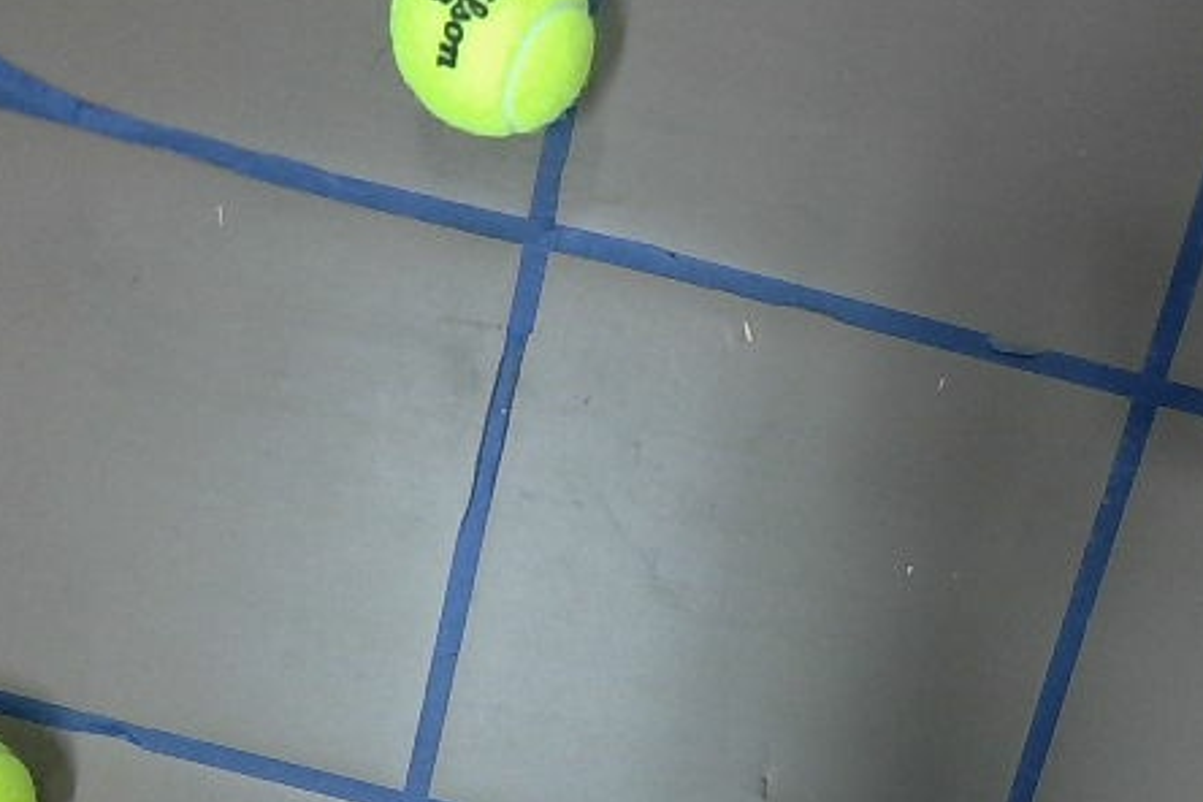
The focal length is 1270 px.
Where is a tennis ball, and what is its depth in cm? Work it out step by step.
Position in the image: (491, 12)
Edge pixels: (391, 29), (592, 29)
Size in pixels = 592 - 391 = 201 px
Real size ≈ 6.5 cm
Distance = focal length × real size / size in pixels = 1270 × 6.5 / 201 = 41.1 cm
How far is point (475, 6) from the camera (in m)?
0.395
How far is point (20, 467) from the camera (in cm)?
48.9
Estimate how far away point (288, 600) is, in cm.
49.8
